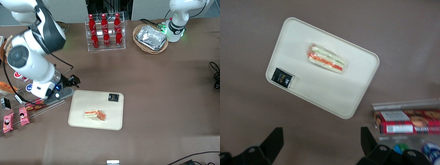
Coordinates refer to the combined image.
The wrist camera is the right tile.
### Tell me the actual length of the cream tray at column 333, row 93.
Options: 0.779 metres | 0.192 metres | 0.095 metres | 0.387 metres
0.387 metres

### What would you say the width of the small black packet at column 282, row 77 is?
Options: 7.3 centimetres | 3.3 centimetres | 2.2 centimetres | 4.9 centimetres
4.9 centimetres

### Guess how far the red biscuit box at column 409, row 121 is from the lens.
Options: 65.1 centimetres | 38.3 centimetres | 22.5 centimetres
38.3 centimetres

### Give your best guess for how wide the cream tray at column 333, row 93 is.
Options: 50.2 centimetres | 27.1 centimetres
27.1 centimetres

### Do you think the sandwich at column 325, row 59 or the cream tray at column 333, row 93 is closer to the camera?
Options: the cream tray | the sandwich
the sandwich

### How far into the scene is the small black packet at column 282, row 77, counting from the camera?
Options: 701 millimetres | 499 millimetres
499 millimetres

